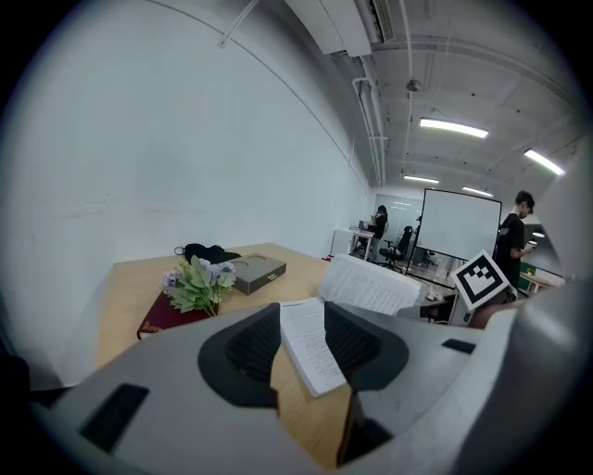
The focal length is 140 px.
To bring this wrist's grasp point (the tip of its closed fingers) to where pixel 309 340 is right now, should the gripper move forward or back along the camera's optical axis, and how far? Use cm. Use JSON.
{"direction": "forward", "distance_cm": 15.6}

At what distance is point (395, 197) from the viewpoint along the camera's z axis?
15.157 feet

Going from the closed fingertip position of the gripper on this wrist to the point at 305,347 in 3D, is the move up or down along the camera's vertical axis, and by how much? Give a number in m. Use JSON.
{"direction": "down", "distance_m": 0.179}

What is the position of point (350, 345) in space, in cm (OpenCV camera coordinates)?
(2.9, 6.3, 6.6)

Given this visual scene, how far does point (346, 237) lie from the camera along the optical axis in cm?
245.5

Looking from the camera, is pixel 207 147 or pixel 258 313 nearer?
pixel 258 313

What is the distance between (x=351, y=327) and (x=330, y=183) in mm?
2113

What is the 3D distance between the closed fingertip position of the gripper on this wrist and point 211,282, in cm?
28.3

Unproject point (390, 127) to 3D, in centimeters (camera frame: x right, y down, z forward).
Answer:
(247.8, -293.9, 283.9)

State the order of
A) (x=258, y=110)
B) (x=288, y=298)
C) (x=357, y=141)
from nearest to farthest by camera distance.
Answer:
1. (x=288, y=298)
2. (x=258, y=110)
3. (x=357, y=141)

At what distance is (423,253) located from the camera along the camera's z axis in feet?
11.883

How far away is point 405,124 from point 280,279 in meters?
4.563

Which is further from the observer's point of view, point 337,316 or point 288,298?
point 288,298

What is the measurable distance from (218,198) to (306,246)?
1.206 m

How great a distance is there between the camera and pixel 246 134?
0.758 m

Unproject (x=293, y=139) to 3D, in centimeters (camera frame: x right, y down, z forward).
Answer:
(-5.6, -86.9, 112.3)

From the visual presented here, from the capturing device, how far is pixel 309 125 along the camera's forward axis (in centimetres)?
126.8

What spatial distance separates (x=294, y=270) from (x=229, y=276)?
1.226 feet

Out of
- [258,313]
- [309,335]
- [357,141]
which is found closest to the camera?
[258,313]

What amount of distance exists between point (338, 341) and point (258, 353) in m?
0.051

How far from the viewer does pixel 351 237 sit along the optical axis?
2.482 m

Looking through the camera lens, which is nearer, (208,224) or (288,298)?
(288,298)

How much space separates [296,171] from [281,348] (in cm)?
133.3

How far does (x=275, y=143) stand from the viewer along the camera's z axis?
3.193 ft

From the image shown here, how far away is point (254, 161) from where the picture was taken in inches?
34.02

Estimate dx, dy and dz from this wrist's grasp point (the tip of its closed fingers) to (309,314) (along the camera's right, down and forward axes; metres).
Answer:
(0.021, 0.162, 0.243)

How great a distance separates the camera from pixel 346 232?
2449 mm
